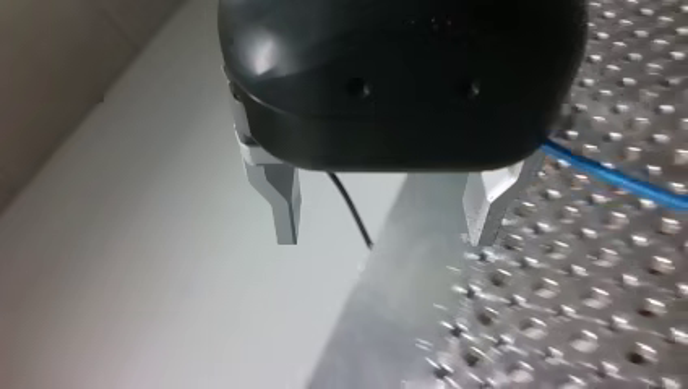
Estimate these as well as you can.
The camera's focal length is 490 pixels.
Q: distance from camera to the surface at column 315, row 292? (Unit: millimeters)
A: Around 1149mm.
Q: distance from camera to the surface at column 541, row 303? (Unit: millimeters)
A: Around 216mm.
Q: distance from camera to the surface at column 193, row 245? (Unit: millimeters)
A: Around 1426mm.
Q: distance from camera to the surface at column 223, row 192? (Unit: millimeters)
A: Around 1518mm.
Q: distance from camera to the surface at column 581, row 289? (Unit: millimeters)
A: Around 213mm.
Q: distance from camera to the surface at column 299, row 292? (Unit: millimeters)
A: Around 1168mm.
